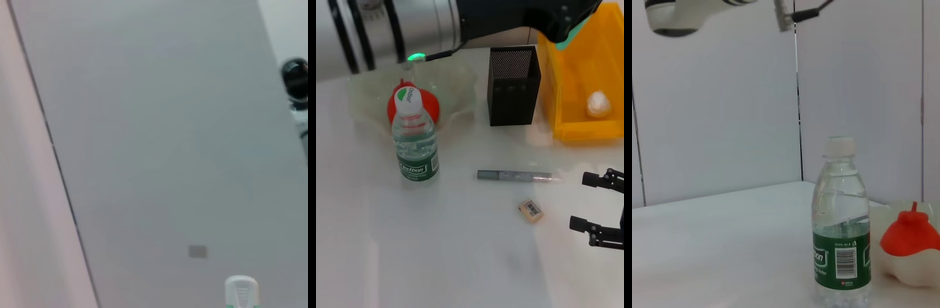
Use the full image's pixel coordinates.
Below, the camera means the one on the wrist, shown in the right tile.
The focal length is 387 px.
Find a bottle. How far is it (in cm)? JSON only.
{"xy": [840, 230], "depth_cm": 38.0}
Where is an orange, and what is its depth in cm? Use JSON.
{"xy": [914, 234], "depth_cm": 45.8}
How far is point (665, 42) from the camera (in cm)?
84.8
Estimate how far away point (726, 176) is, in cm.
94.6
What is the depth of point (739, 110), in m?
0.94
